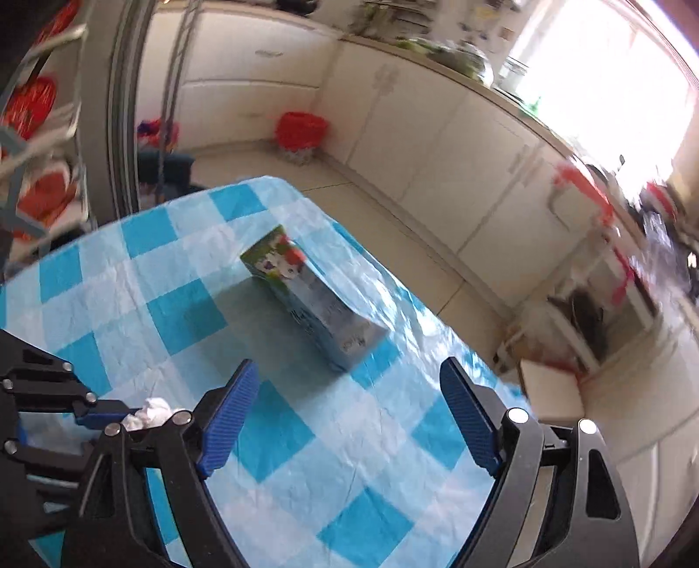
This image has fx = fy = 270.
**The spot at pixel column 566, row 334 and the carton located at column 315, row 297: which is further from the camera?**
the spot at pixel column 566, row 334

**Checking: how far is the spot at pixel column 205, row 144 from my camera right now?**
roughly 98.2 centimeters

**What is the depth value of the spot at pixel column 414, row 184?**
roughly 114.2 centimeters

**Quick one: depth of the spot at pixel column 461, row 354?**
roughly 27.2 centimeters

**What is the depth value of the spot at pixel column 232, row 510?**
roughly 11.8 centimeters

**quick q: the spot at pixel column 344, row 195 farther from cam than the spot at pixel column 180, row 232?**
yes

